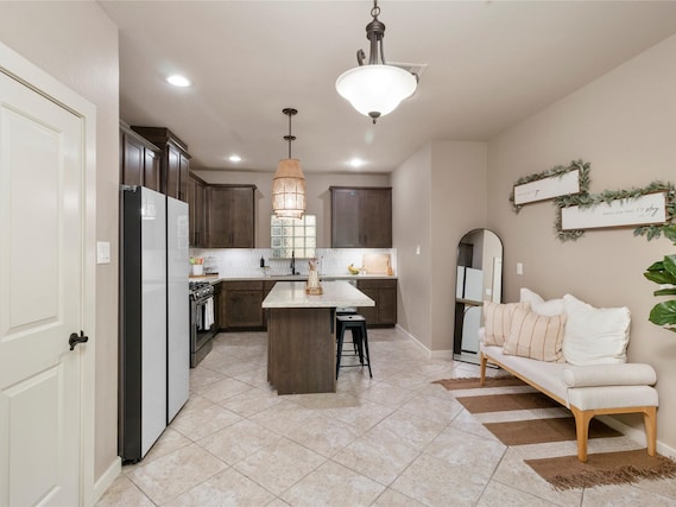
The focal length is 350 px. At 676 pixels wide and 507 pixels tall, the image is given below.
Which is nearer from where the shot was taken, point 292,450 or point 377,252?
point 292,450

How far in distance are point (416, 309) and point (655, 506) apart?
3350 millimetres

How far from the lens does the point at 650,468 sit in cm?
227

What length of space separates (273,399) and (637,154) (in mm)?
3587

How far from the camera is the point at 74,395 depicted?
1835 mm

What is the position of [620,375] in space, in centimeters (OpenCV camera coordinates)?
(192, 83, 241)

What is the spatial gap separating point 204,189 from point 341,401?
435 cm

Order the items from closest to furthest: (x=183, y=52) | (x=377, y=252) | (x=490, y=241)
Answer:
(x=183, y=52) < (x=490, y=241) < (x=377, y=252)

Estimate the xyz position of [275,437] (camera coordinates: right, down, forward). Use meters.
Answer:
(-0.47, 1.38, 2.65)

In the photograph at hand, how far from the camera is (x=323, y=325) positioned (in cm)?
349

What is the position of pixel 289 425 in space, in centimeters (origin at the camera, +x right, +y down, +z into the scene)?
(-39, 138, 283)

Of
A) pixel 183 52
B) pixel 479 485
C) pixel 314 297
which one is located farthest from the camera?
pixel 314 297

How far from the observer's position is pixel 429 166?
4643 mm

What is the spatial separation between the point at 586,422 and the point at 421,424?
113 centimetres

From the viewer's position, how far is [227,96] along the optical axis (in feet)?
10.7

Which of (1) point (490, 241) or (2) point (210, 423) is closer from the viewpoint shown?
(2) point (210, 423)

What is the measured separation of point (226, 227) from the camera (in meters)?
6.18

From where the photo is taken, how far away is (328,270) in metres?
6.78

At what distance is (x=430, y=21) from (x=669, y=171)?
190cm

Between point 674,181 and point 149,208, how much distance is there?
11.5 feet

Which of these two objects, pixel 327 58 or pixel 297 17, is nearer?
pixel 297 17

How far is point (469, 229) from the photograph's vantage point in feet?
15.4

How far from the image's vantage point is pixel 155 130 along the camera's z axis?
4.11 m
